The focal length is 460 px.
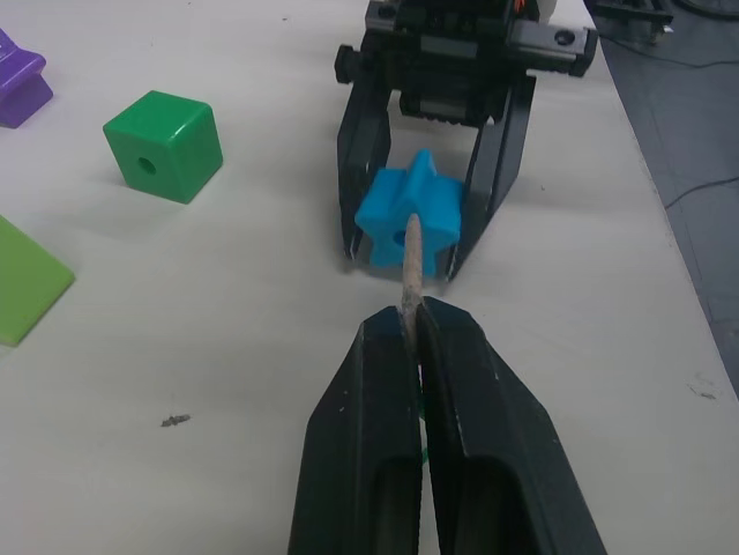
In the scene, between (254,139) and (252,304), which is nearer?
(252,304)

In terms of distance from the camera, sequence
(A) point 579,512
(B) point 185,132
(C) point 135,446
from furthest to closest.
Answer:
(B) point 185,132 → (C) point 135,446 → (A) point 579,512

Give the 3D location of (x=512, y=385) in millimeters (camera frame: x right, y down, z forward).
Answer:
(22, 17, 70)

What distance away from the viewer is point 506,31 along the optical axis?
0.461 feet

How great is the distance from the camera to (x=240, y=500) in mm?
114

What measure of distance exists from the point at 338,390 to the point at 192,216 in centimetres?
12.9

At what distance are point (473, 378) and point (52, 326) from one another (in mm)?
139

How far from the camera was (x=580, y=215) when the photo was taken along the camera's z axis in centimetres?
18.7

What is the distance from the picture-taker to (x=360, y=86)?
16.0cm

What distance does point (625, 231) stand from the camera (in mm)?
181

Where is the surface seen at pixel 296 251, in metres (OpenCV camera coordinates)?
(-0.026, -0.008, 0.167)

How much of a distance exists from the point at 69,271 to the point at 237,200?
0.208ft

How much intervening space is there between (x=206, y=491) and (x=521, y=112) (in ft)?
0.469

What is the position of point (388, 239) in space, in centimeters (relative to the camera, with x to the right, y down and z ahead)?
(0.6, -1.1, 14.3)

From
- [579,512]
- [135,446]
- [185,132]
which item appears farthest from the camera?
[185,132]

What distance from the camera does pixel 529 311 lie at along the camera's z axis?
15.5 cm

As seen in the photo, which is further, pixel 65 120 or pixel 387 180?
pixel 65 120

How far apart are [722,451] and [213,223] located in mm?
179

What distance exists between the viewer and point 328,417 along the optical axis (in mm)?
67

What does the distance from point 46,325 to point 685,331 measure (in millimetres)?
208

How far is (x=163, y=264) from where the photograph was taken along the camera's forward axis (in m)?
0.161

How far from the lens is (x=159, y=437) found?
12.3 centimetres

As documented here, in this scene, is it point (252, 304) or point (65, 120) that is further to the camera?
point (65, 120)
